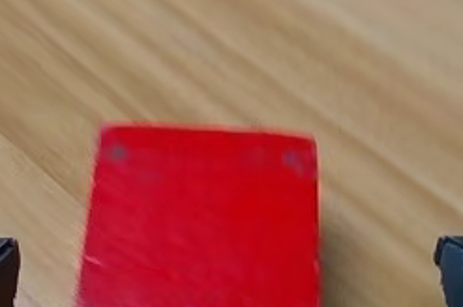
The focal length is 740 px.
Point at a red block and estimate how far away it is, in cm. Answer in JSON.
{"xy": [203, 259], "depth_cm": 11.8}
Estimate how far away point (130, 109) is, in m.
0.18
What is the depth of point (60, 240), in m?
0.16
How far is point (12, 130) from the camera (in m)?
0.18
